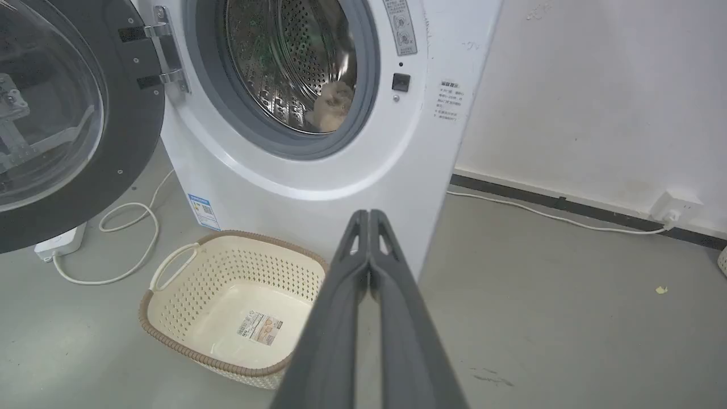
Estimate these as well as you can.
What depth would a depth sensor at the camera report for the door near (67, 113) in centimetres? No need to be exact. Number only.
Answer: 34
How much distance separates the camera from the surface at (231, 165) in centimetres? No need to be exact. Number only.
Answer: 57
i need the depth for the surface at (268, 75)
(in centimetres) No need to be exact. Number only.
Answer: 76
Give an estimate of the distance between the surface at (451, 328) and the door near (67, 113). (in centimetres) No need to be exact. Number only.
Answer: 75
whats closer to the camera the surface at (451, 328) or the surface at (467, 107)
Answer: surface at (467, 107)
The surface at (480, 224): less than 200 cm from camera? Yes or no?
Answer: Yes.
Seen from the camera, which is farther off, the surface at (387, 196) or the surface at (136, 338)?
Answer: surface at (136, 338)
